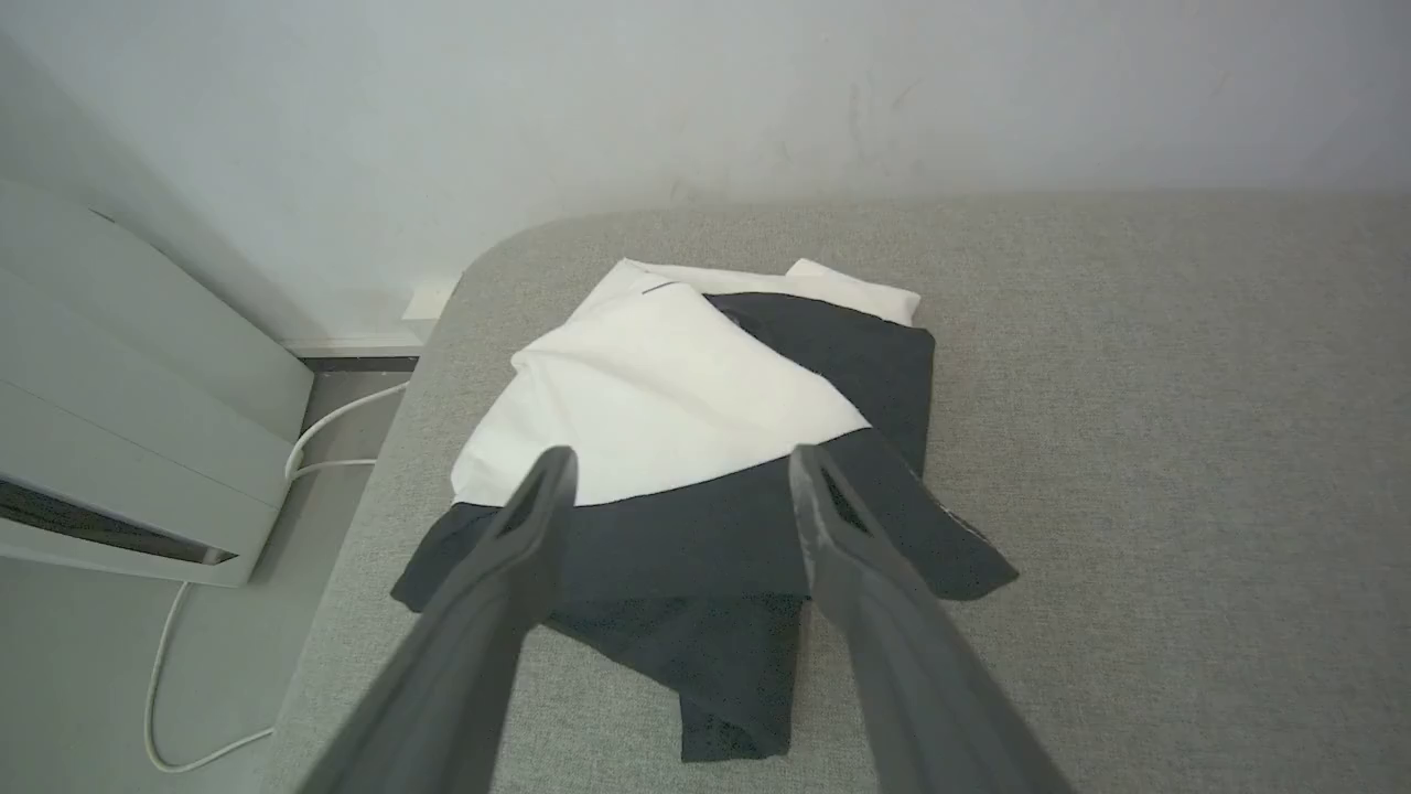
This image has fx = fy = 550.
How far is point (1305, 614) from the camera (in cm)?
18.7
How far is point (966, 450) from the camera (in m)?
0.25
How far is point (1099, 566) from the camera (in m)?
0.21
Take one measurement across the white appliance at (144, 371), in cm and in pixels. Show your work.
Actual size ≈ 36.8 cm
Edges: (118, 572), (161, 252)
Apparent size = √((161 − 118)² + (572 − 252)²) = 323 px
